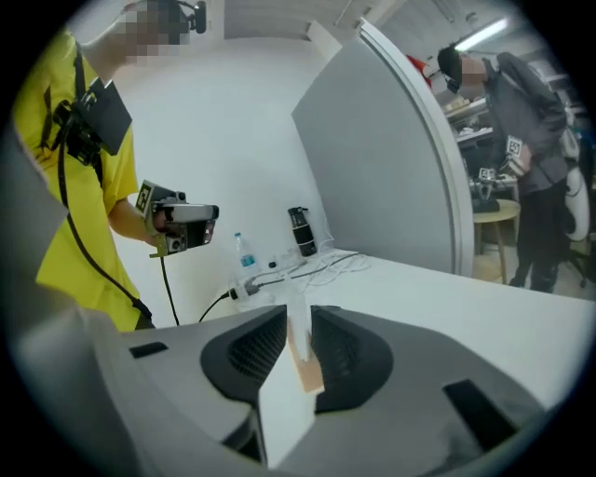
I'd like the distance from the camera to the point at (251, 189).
26.0 inches.

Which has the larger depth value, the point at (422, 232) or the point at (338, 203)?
The point at (338, 203).

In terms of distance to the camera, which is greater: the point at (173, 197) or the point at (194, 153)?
The point at (194, 153).

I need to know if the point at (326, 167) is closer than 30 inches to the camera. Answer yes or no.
Yes.

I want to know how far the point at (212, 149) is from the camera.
23.0 inches.

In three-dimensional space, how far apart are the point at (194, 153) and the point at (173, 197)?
21.3 inches.

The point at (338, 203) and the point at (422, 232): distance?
13.4 inches.

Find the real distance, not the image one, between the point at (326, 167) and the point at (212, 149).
22.8 inches.

